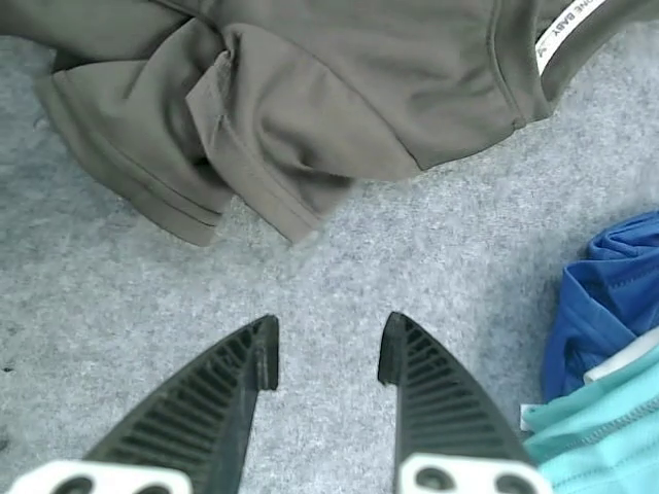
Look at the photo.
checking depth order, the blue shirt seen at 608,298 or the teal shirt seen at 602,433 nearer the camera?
the teal shirt
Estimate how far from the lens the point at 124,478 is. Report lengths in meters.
0.071 m
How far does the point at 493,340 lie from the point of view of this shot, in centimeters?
25.6 cm
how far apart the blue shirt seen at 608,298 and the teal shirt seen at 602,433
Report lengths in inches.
2.8 in
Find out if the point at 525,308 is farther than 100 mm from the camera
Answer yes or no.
yes
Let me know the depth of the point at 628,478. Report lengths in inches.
7.7 in
